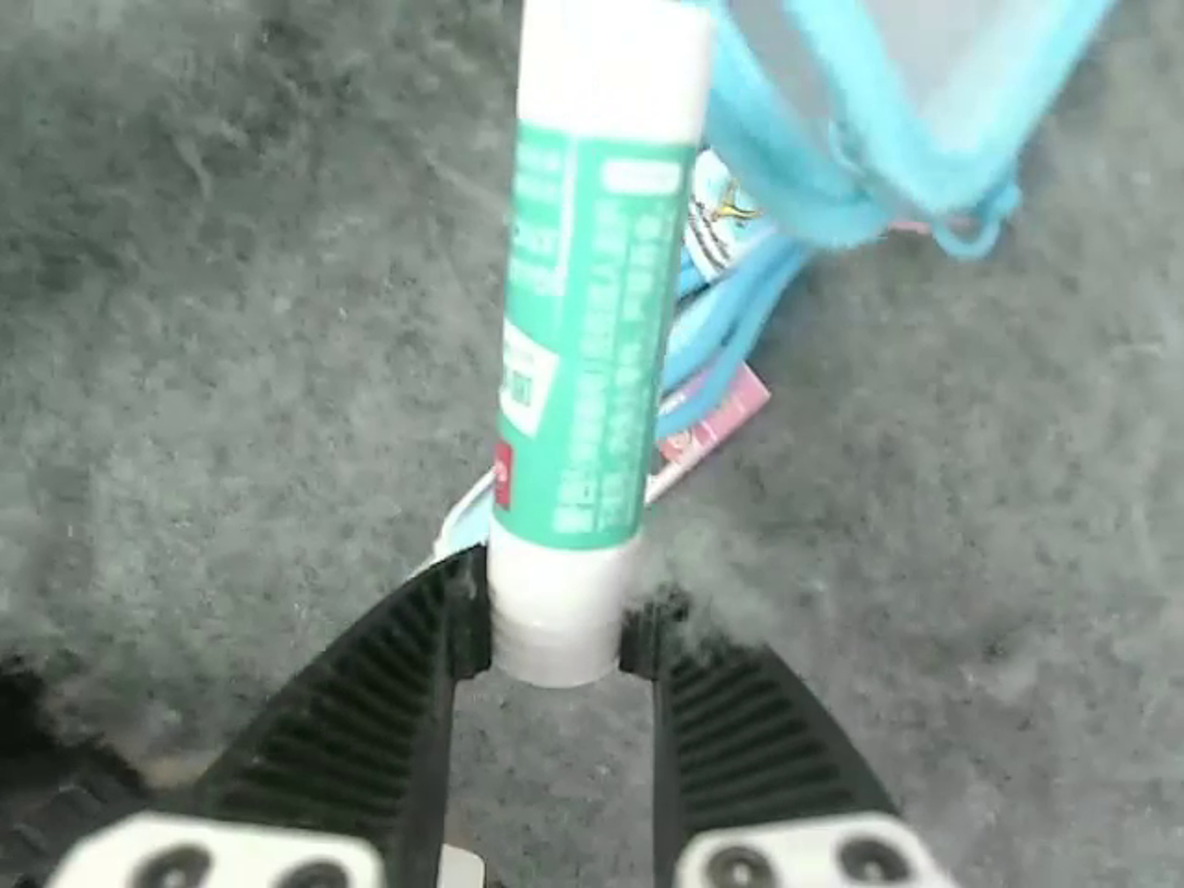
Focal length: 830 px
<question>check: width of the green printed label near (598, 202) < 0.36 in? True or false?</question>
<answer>False.</answer>
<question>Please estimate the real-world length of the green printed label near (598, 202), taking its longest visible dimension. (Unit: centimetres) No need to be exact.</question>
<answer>Maybe 5 cm.</answer>
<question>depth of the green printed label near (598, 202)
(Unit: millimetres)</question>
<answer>About 91 mm.</answer>
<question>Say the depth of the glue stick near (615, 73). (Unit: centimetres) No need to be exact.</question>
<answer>Close to 9 cm.</answer>
